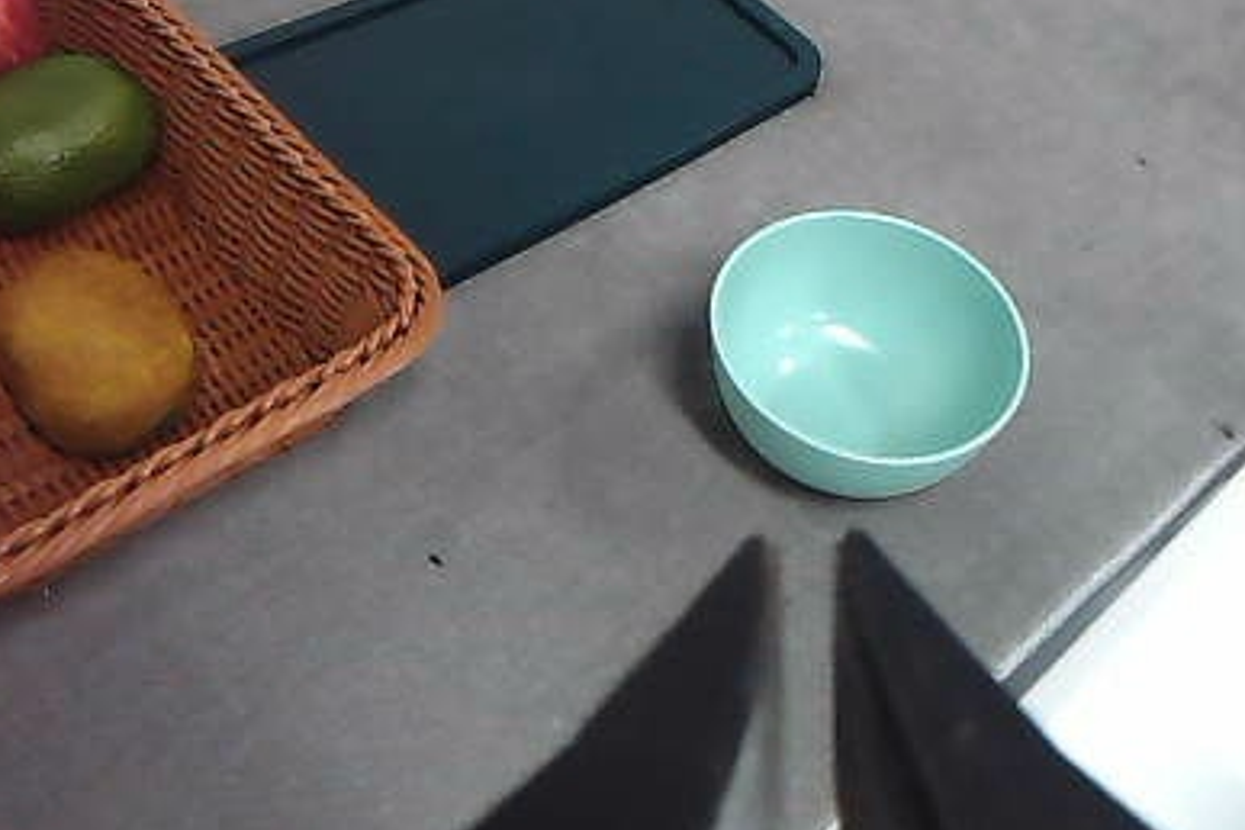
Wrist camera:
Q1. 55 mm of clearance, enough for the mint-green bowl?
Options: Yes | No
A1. No

